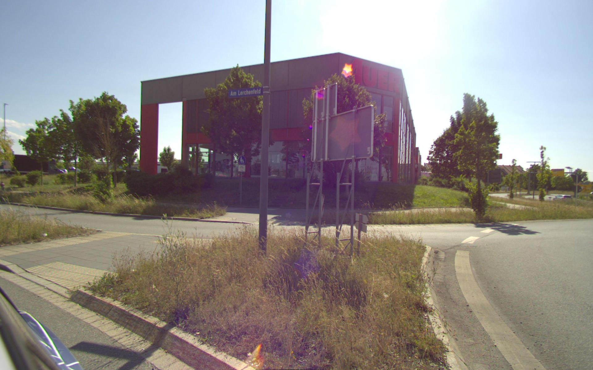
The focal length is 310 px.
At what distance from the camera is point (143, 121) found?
116 feet

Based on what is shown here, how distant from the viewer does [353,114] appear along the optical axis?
19.1ft

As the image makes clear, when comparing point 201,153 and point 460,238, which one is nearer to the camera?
point 460,238

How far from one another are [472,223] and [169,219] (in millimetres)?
13151

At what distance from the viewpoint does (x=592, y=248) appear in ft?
24.1

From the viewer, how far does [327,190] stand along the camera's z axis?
23.5m

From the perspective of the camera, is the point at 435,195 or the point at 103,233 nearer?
the point at 103,233

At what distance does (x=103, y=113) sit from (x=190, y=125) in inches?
334

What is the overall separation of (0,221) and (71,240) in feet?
6.26

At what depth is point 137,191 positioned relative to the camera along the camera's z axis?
23350mm

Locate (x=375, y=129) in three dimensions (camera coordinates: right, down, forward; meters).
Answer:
(1.47, -0.93, 5.42)

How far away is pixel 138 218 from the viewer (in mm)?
14246

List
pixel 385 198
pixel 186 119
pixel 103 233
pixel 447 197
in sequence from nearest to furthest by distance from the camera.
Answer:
pixel 103 233 → pixel 385 198 → pixel 447 197 → pixel 186 119

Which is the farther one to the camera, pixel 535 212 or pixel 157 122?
pixel 157 122

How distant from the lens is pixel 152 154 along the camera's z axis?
34.7 meters

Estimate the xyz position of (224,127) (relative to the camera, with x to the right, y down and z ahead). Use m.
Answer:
(-4.53, -3.72, 20.72)

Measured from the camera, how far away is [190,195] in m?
22.4

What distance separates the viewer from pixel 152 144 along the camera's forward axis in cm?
3466

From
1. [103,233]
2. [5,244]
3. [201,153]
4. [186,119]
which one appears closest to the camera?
[5,244]

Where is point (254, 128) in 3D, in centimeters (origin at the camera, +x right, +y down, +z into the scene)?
(-294, -428, 2425)

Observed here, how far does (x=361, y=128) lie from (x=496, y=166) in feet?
41.2

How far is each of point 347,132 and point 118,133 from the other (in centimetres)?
2509

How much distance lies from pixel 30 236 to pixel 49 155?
99.6 ft
